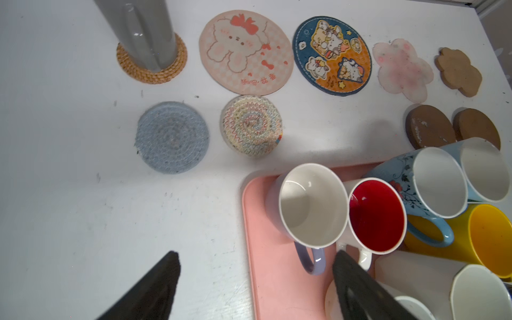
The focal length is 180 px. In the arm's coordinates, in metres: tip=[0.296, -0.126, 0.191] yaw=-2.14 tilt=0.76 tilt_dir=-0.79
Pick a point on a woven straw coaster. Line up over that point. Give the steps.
Woven straw coaster: at (151, 78)
Going straight down, the gripper lands at: (230, 227)
Error right in the image ≈ -0.135 m
Error up in the image ≈ 0.217 m
Image right, in the arm's axes = (cos(yaw), sin(yaw)) = (cos(-2.14), sin(-2.14)) = (-0.539, -0.842)
Image up, in the arm's axes = (-sin(yaw), cos(yaw)) = (0.842, -0.539)
Move = error right × image right + error up × image up = -0.135 × (-0.539, -0.842) + 0.217 × (0.842, -0.539) = (0.255, -0.003) m
Goal = tip + move = (0.296, -0.126) + (0.255, -0.003) = (0.551, -0.129) m
Distance to move = √(0.255² + (-0.003)²) = 0.255 m
Lined up already (within 0.02 m)? 0.255 ≥ 0.02, so no
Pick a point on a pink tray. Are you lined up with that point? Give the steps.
Pink tray: at (266, 276)
Going straight down, the gripper lands at: (230, 227)
Error right in the image ≈ 0.052 m
Error up in the image ≈ -0.063 m
Image right, in the arm's axes = (cos(yaw), sin(yaw)) = (cos(-2.14), sin(-2.14)) = (-0.539, -0.842)
Image up, in the arm's axes = (-sin(yaw), cos(yaw)) = (0.842, -0.539)
Move = error right × image right + error up × image up = 0.052 × (-0.539, -0.842) + (-0.063) × (0.842, -0.539) = (-0.081, -0.010) m
Goal = tip + move = (0.296, -0.126) + (-0.081, -0.010) = (0.215, -0.136) m
Distance to move = √((-0.081)² + (-0.010)²) = 0.082 m
Lined up (within 0.02 m)? 0.082 ≥ 0.02, so no
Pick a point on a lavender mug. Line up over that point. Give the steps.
Lavender mug: at (310, 204)
Going straight down, the gripper lands at: (230, 227)
Error right in the image ≈ 0.123 m
Error up in the image ≈ 0.030 m
Image right, in the arm's axes = (cos(yaw), sin(yaw)) = (cos(-2.14), sin(-2.14)) = (-0.539, -0.842)
Image up, in the arm's axes = (-sin(yaw), cos(yaw)) = (0.842, -0.539)
Move = error right × image right + error up × image up = 0.123 × (-0.539, -0.842) + 0.030 × (0.842, -0.539) = (-0.041, -0.120) m
Goal = tip + move = (0.296, -0.126) + (-0.041, -0.120) = (0.255, -0.246) m
Distance to move = √((-0.041)² + (-0.120)²) = 0.127 m
Lined up already (within 0.02 m)? 0.127 ≥ 0.02, so no
